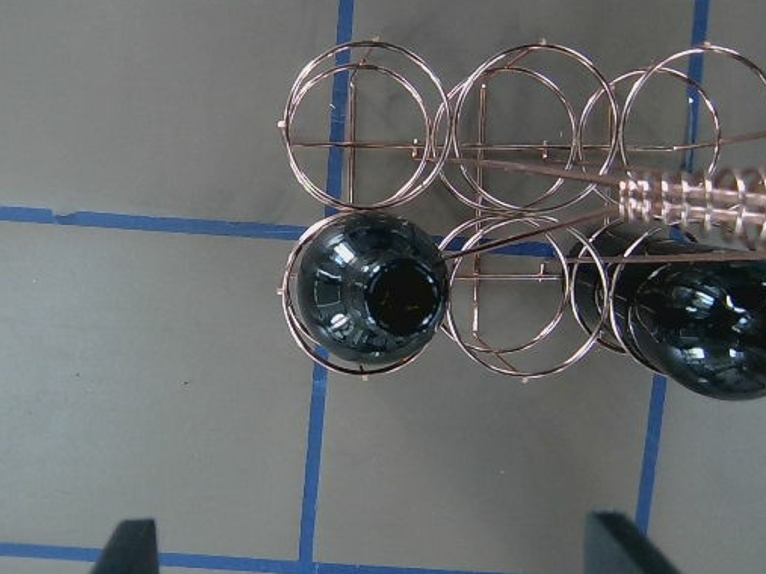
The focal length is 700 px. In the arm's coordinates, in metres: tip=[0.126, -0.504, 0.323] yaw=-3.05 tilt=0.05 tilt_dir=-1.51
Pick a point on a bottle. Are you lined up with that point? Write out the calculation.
Bottle: pixel (373, 278)
Going straight down, the gripper lands at: (333, 336)
Error right in the image ≈ 0.008 m
Error up in the image ≈ 0.053 m
Image right, in the arm's axes = (cos(yaw), sin(yaw)) = (cos(-3.05), sin(-3.05)) = (-0.996, -0.091)
Image up, in the arm's axes = (-sin(yaw), cos(yaw)) = (0.091, -0.996)
Move = error right × image right + error up × image up = 0.008 × (-0.996, -0.091) + 0.053 × (0.091, -0.996) = (-0.003, -0.054) m
Target = tip + move = (0.126, -0.504) + (-0.003, -0.054) = (0.123, -0.558) m
Length of the move = √((-0.003)² + (-0.054)²) = 0.054 m
Lined up (within 0.02 m)? 0.054 ≥ 0.02, so no
